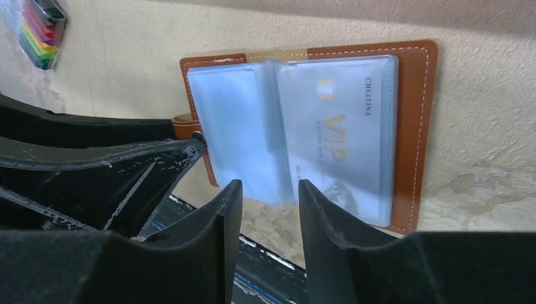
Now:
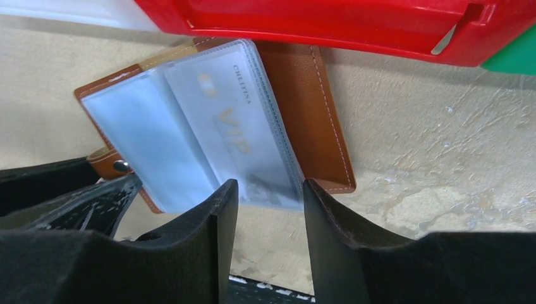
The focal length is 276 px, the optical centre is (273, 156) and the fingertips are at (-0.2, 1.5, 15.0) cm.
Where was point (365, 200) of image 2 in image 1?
[441, 200]
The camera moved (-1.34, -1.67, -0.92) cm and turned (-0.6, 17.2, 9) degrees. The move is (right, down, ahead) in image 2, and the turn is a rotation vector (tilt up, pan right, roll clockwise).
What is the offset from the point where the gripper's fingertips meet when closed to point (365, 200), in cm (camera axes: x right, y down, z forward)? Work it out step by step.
Match in image 1: (441, 200)
Lens distortion: small
Corrected for the turn = (441, 200) rotated by (0.6, -17.2, -9) degrees = (346, 174)
Disparity in y = 174 - 200 = -26 px
Pixels from centre = 174 - 156 = 18 px
Depth = (focal length * move down - pixels from centre * move ahead) / disparity = (276 * (-1.67) - 18 * (-0.92)) / (-26) = (-460.92 - (-16.56)) / (-26) = -444.36 / (-26) = 17.1 cm
Right of the camera = (x - centre x) * depth / focal length = (365 - 273) * 17.1 / 276 = 5.7 cm
Down from the camera = (y - centre y) * depth / focal length = (200 - 156) * 17.1 / 276 = 2.7 cm
Offset = (right, down, depth) - fingertips = (5.7, 2.7, 17.1) - (-0.2, 1.5, 15.0) = (5.9, 1.2, 2.1) cm
Between the fingers? no
